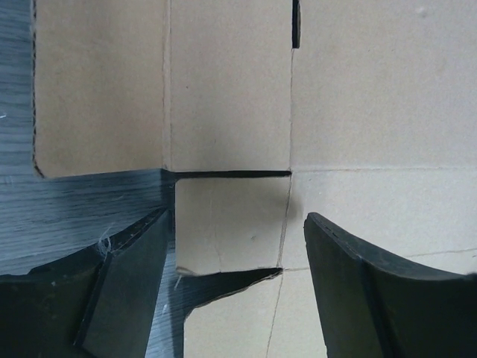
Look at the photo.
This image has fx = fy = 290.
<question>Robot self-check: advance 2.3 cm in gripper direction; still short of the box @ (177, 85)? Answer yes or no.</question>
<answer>yes</answer>
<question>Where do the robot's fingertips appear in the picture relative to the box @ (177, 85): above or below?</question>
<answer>below</answer>
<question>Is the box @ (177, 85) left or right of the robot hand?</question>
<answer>left</answer>
